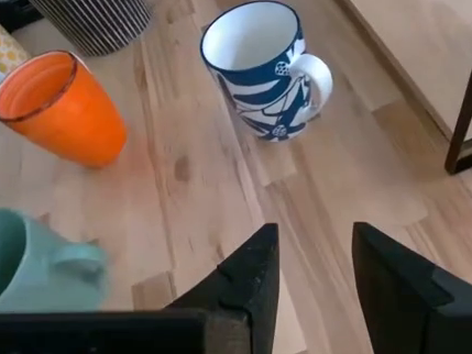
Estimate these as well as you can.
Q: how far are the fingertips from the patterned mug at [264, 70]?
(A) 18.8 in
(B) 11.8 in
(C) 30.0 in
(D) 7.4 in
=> D
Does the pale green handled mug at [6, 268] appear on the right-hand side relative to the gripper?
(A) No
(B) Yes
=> A
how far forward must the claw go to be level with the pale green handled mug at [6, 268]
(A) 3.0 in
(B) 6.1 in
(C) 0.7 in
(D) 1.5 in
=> B
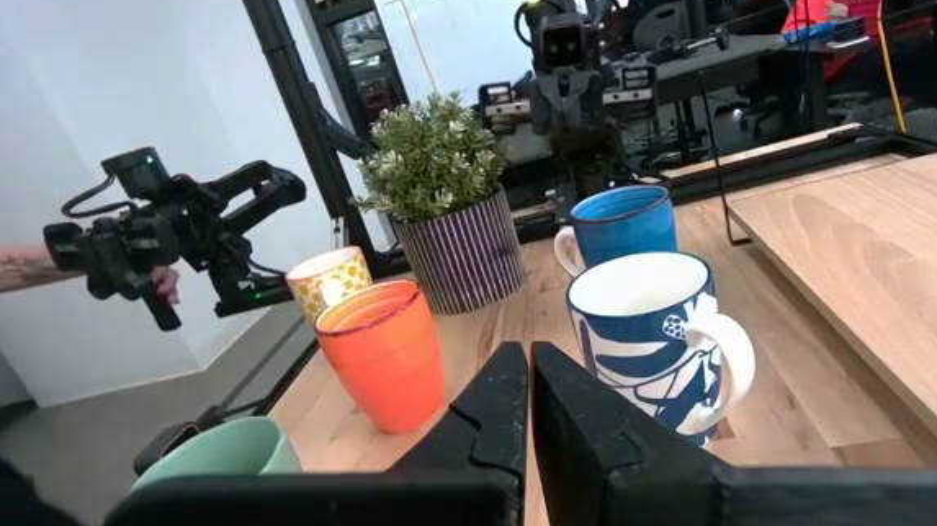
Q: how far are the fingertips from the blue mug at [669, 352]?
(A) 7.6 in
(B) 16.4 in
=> A
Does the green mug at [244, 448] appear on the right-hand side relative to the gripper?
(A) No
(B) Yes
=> A
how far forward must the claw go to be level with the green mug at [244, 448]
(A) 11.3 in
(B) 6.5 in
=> B
